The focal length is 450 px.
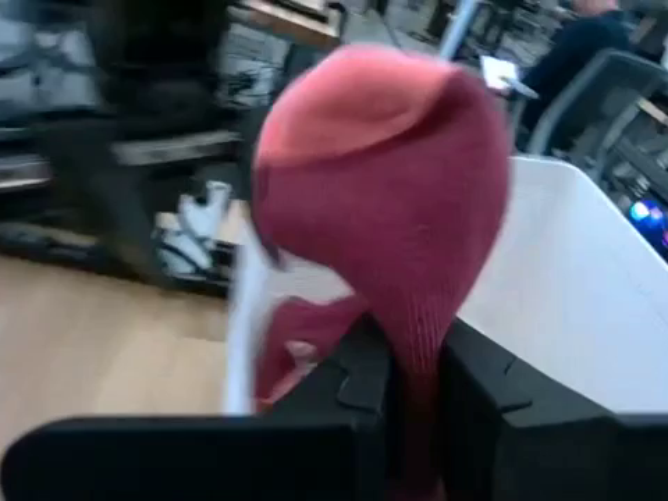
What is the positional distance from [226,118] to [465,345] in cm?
20.2

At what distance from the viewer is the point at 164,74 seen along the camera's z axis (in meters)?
0.217

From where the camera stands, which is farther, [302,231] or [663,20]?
[663,20]

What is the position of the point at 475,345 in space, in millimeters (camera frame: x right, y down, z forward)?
(25, 17, 79)

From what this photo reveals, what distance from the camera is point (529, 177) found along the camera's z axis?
0.429 metres

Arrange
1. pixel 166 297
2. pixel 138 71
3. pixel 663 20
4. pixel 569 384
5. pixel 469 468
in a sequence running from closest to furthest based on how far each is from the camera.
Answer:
pixel 469 468, pixel 138 71, pixel 569 384, pixel 166 297, pixel 663 20

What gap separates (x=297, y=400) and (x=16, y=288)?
498 mm

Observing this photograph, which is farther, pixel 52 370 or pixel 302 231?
pixel 52 370

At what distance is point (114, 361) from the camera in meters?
0.428

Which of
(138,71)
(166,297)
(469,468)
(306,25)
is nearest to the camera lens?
(469,468)

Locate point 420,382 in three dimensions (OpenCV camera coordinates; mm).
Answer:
(16, 25, 84)

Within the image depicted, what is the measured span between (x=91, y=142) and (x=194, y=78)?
6.1 cm

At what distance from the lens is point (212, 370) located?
450mm

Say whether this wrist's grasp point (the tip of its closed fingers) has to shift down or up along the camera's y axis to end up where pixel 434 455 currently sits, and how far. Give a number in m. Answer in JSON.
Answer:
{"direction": "down", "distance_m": 0.021}

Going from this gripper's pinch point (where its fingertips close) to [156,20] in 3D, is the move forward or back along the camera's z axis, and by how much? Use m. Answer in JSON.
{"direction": "forward", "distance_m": 0.088}

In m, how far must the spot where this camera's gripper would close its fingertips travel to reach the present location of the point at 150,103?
0.179

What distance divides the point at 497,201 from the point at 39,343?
1.507 feet

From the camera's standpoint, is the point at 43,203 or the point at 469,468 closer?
the point at 469,468

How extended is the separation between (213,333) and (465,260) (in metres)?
0.440

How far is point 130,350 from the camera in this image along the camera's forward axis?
442 millimetres

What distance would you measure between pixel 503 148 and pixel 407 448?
0.058m

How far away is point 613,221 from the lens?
37.4 cm

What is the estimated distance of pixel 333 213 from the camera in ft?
0.280

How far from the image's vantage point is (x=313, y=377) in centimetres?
6.8

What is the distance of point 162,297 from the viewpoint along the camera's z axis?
0.502 metres

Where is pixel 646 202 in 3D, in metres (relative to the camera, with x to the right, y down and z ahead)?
(2.045, -0.314, 2.820)

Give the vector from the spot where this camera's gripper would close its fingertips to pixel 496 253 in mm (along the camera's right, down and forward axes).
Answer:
(155, -15, 358)
